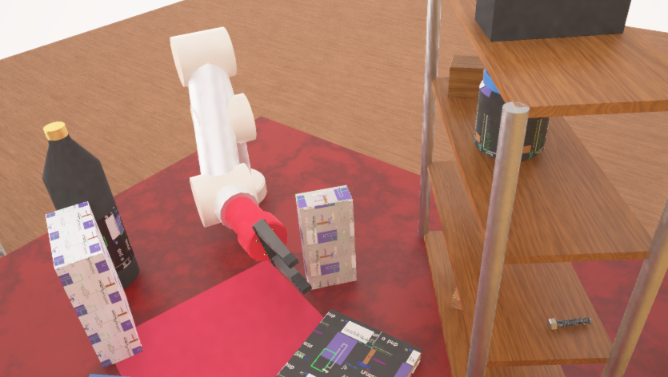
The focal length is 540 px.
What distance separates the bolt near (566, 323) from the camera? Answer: 621 mm
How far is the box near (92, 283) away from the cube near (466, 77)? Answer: 591 mm
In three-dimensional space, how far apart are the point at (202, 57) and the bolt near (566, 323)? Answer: 765 mm
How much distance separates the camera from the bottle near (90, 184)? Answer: 837 mm
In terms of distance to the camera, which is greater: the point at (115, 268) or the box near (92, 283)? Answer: The point at (115, 268)
